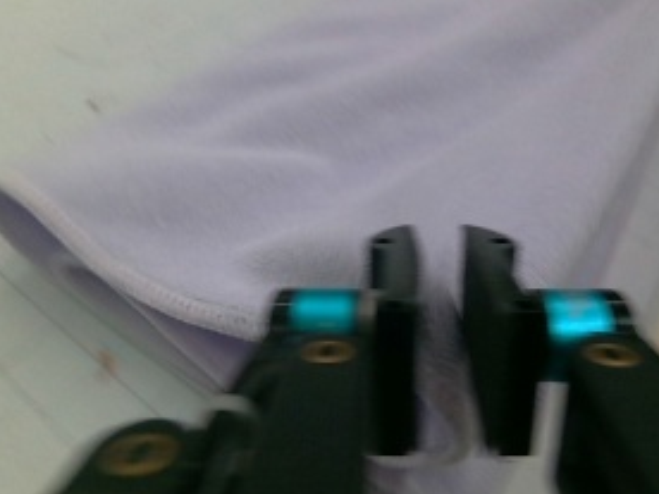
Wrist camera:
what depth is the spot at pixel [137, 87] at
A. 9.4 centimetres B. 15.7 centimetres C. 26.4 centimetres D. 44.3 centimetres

C.

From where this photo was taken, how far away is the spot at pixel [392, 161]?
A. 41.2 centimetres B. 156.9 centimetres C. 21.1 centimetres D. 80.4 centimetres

C.

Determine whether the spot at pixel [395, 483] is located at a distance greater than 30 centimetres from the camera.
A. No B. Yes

A.

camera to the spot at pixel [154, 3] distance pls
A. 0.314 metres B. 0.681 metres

A.

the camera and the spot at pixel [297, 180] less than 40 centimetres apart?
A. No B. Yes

B.

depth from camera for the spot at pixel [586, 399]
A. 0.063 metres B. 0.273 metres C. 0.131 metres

A.

